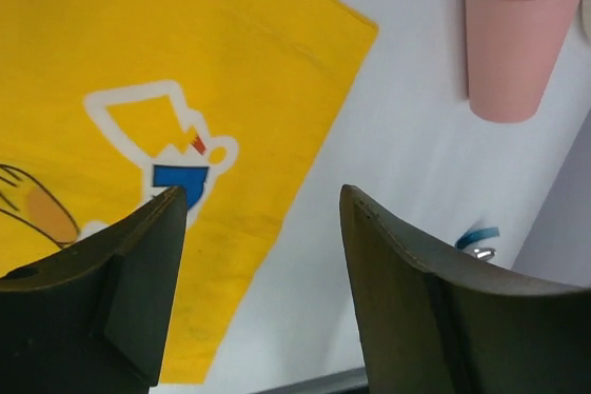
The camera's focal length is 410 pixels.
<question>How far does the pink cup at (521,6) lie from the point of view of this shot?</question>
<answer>0.318 meters</answer>
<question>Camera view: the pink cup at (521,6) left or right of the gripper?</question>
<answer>right</answer>
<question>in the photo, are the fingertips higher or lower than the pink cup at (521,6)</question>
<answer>lower</answer>
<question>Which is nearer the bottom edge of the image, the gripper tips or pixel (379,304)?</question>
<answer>pixel (379,304)</answer>
